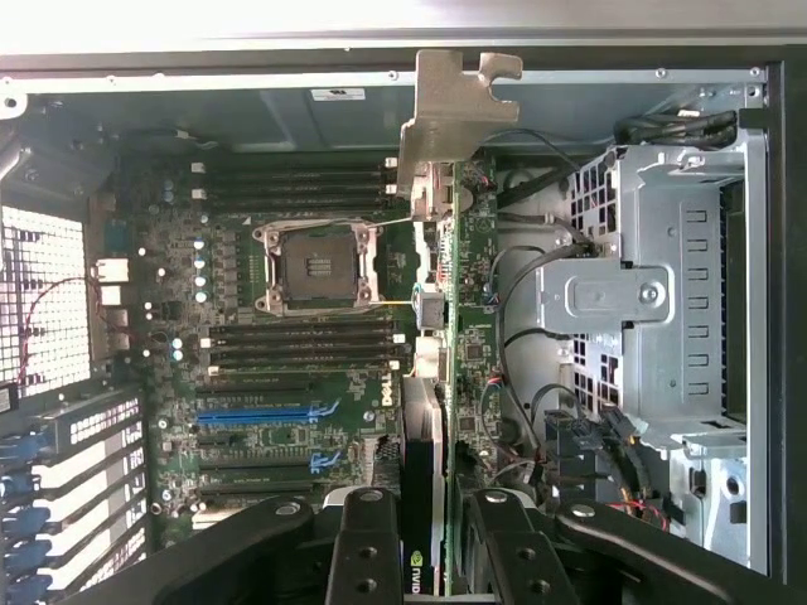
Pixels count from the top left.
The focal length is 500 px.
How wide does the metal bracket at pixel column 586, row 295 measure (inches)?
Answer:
1.9 in
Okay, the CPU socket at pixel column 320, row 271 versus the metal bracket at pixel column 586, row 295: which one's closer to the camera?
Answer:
the metal bracket
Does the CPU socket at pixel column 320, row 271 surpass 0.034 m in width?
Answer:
yes
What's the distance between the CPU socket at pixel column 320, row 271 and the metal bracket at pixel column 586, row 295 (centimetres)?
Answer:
20.0 cm
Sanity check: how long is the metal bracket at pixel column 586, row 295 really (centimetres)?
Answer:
8.7 cm
